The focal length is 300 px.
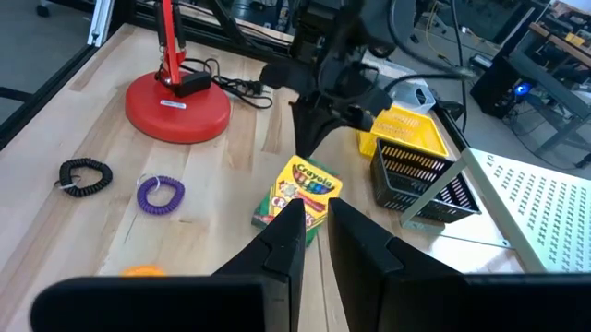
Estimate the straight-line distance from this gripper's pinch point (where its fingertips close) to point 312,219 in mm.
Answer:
244

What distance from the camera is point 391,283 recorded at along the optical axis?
0.057 m

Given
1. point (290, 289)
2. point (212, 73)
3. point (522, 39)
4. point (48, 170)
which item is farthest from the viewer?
point (522, 39)

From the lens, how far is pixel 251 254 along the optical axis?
66 mm

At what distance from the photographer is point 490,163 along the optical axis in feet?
1.106

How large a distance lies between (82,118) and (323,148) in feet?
1.148

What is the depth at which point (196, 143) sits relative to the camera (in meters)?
0.425

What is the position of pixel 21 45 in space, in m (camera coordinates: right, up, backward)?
(-1.508, 0.651, -1.651)

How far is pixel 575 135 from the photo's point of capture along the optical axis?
9.245 feet

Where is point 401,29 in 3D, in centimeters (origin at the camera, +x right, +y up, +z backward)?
(11.4, 14.0, -31.5)

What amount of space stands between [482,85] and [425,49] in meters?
0.849

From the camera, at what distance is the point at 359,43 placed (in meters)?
0.335

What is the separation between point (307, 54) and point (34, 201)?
0.531 meters

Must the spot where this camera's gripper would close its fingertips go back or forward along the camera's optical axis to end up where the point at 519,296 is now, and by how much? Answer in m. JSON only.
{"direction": "back", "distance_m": 0.075}

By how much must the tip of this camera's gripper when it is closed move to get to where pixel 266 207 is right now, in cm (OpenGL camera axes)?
(-4.2, -3.4, -24.5)

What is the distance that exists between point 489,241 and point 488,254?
0.099 feet

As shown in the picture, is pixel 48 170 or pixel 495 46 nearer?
pixel 48 170

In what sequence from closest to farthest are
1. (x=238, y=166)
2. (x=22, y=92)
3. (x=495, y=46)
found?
(x=238, y=166), (x=22, y=92), (x=495, y=46)

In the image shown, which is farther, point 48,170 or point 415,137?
point 415,137

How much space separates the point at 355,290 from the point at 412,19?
0.324m

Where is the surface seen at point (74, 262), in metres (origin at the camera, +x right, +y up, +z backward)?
(-0.203, -0.092, -0.275)

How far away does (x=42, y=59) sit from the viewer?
1.627m

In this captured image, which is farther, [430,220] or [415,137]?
[415,137]

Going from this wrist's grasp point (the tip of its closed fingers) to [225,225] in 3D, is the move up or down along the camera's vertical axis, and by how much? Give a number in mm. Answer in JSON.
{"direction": "down", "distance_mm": 55}

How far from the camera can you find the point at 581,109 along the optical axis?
248.7 cm

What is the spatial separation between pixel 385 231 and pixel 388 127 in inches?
21.30

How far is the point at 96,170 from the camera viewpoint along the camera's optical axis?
1.129 feet
